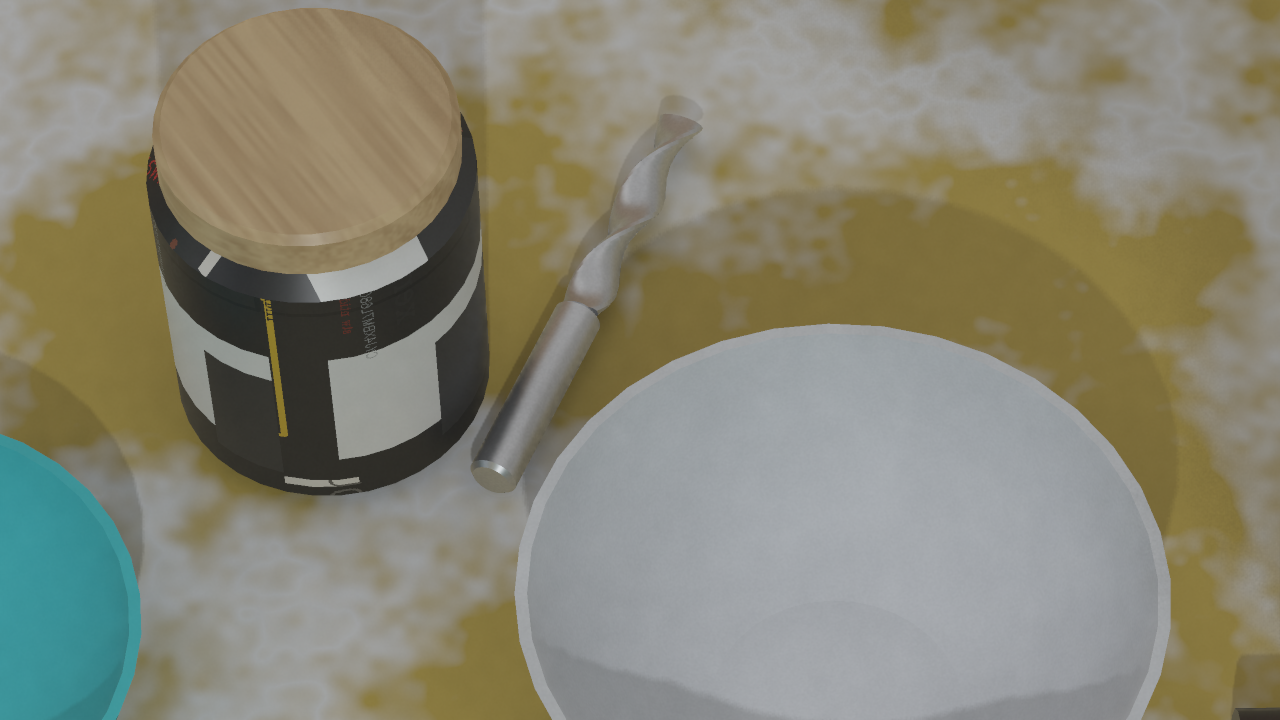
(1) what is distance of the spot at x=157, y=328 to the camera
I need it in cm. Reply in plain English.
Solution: It's 116.8 cm away.
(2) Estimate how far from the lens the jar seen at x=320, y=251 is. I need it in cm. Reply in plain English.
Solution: Its depth is about 105.2 cm.
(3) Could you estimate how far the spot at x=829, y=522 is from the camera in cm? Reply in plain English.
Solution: Close to 111.4 cm.
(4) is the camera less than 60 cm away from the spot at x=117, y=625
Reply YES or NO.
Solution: NO
